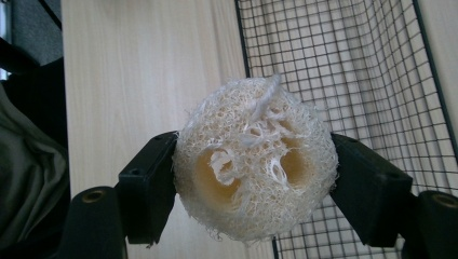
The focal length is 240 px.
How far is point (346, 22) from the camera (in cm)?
27.3
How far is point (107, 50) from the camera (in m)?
0.32
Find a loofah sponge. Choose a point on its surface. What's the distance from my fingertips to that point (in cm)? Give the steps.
Where the fingertips would meet: pixel (247, 143), depth ≈ 11.2 cm
Loofah sponge: pixel (255, 157), depth ≈ 7.2 cm
Forward = object depth - fingertip depth = 7.2 - 11.2 = -4.0 cm
Right of the fingertips ≈ -0.1 cm
Down from the fingertips ≈ 0.2 cm
Total distance = √(forward² + right² + down²) = √((-4.0)² + (-0.1)² + 0.2²) = 4.0 cm
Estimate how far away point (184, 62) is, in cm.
29.7
